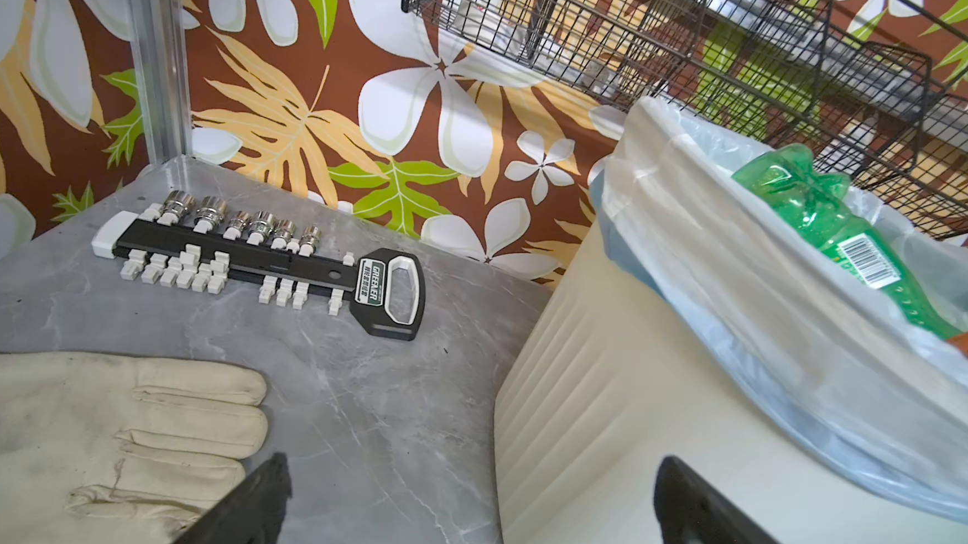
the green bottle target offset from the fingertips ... Right: 195 millimeters, then up: 28 millimeters, then forward: 145 millimeters
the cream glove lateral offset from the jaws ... Left: 240 millimeters
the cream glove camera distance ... 239 millimeters
